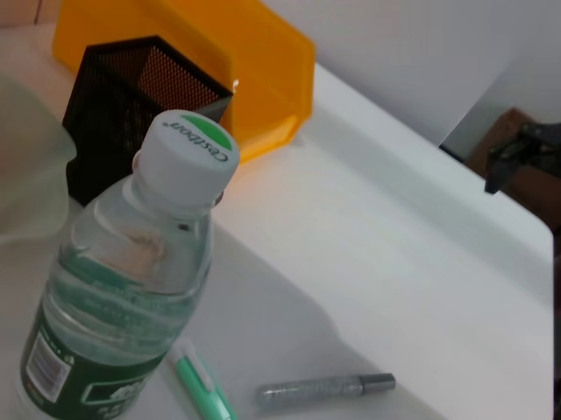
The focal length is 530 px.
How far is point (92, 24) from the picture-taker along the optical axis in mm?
448

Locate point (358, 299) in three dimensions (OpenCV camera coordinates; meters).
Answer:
(0.070, 0.074, 0.451)

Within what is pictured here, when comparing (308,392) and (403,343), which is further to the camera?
(403,343)

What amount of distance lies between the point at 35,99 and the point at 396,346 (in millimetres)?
321

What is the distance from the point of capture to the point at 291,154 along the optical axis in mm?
579

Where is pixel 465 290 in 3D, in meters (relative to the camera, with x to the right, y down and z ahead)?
(0.194, 0.080, 0.546)

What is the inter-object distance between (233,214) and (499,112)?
248.1cm

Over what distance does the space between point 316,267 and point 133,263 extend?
279 mm

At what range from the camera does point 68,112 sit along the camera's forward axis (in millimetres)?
349

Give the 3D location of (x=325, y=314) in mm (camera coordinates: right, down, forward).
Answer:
(40, 80, 417)

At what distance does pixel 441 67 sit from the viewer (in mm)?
794

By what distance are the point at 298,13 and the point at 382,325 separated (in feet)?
1.862

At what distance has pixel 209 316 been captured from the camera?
1.181ft

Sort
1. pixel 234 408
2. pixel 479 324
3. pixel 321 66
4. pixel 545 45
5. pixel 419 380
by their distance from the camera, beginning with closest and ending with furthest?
pixel 234 408 → pixel 419 380 → pixel 479 324 → pixel 321 66 → pixel 545 45

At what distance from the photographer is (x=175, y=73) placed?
14.97 inches

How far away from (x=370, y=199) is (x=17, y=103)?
1.203 ft

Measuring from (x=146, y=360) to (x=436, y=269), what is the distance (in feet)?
1.298

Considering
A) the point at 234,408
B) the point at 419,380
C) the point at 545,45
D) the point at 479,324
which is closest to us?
the point at 234,408

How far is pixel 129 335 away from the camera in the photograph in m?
0.204

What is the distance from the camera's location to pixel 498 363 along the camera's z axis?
19.00 inches

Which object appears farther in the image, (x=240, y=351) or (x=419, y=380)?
(x=419, y=380)

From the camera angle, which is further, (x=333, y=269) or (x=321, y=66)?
(x=321, y=66)

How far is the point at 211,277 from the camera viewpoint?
387 mm
